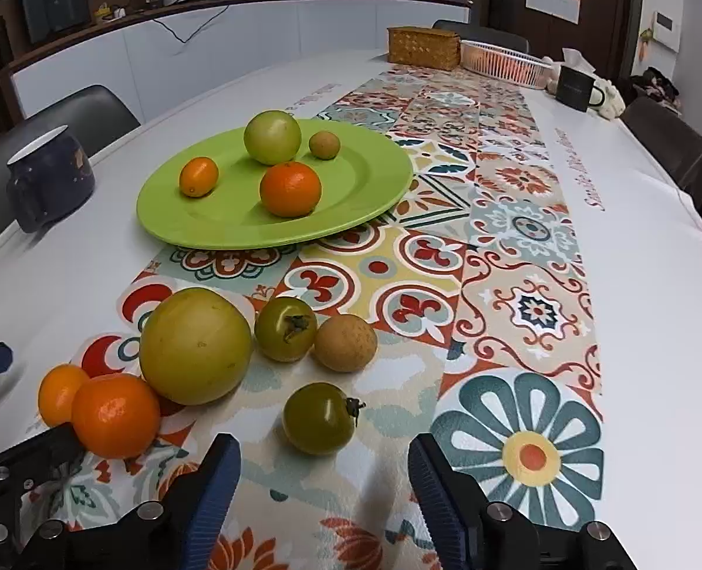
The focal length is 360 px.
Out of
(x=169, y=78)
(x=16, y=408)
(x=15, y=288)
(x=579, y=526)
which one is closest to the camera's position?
(x=579, y=526)

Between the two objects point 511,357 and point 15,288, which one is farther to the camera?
point 15,288

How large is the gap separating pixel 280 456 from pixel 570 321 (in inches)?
7.06

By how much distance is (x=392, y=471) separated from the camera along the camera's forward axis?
0.130 meters

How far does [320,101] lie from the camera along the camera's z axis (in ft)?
1.577

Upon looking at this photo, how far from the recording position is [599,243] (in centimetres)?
25.3

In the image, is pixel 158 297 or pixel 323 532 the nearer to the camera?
pixel 323 532

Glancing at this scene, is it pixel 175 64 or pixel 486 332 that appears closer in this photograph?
pixel 486 332

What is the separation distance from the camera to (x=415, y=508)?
0.391ft

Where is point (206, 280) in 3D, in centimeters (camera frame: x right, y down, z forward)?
(-8.7, -0.5, 20.8)

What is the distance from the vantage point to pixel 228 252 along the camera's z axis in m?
0.225

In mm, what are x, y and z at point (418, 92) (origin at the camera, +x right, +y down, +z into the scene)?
(115, -326, 541)

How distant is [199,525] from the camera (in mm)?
66

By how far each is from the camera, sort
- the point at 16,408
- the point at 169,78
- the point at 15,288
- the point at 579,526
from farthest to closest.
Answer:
1. the point at 169,78
2. the point at 15,288
3. the point at 16,408
4. the point at 579,526

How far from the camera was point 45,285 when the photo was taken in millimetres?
213

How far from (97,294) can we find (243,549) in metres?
0.190

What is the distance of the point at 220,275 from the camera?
211 millimetres

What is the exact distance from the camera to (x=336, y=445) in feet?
0.405

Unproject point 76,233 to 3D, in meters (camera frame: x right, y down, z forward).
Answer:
(-0.248, -0.059, 0.262)

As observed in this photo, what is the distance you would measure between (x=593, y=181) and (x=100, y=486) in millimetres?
513

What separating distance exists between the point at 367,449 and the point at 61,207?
363 millimetres

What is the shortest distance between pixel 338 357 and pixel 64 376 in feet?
0.429

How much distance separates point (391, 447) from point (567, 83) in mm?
880
